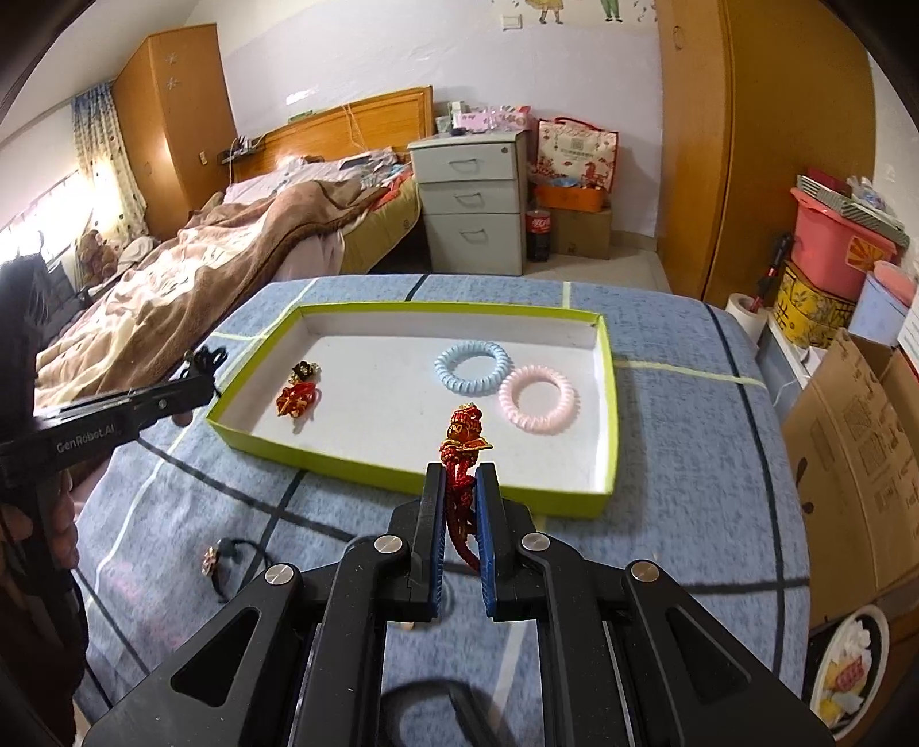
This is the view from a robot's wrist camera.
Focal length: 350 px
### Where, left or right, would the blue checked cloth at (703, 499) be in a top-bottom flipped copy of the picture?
right

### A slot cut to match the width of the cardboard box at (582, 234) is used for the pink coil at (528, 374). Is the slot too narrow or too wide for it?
too wide

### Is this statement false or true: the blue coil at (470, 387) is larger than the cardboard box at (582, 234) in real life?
false

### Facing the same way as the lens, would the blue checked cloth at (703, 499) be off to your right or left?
right

